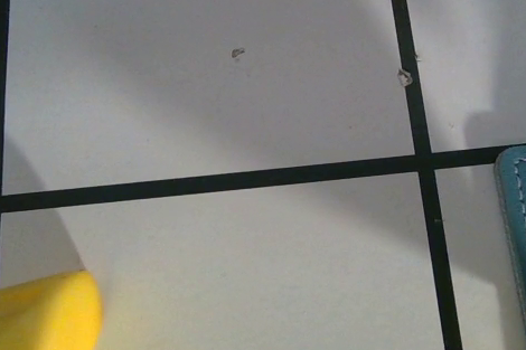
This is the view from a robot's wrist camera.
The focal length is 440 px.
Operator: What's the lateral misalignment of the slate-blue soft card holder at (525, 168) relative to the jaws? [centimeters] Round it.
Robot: Around 5 cm to the right.
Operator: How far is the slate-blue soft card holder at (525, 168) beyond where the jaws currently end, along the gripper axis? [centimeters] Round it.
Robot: Close to 2 cm.
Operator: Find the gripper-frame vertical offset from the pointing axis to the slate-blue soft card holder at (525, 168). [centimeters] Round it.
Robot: The gripper should go 2 cm up.
